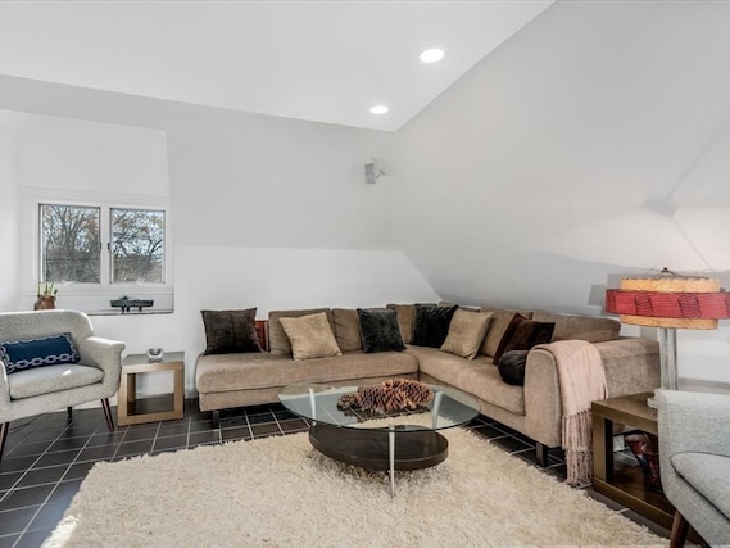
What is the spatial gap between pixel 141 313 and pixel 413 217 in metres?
2.86

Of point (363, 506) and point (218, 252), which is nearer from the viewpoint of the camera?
point (363, 506)

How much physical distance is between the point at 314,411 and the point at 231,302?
216 centimetres

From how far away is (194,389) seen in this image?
3.94 meters

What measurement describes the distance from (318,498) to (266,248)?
2746mm

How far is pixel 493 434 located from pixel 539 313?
4.03ft

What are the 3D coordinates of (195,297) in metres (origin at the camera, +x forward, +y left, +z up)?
(4.02, 1.73, -0.24)

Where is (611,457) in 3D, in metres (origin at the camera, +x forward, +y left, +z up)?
(2.27, -1.36, -1.01)

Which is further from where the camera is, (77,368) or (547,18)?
(77,368)

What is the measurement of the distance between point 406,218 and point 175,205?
7.39ft

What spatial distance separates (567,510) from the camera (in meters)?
2.04

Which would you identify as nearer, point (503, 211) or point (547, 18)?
point (547, 18)

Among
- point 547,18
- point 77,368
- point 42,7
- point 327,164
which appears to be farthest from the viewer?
point 327,164

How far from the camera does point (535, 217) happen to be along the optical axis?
9.92 ft

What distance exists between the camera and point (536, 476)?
2368 mm

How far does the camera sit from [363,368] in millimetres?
3666

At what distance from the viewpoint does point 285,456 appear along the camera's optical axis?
2601 millimetres

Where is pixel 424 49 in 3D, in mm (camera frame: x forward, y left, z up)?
(1855, -269, 1032)

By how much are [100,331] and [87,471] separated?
1.66 m

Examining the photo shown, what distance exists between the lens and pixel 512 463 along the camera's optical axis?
2535 mm

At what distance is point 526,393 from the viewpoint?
2.62 metres

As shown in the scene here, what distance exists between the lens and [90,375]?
293 centimetres

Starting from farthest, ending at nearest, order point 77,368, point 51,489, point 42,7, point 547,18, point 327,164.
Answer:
point 327,164
point 77,368
point 51,489
point 547,18
point 42,7
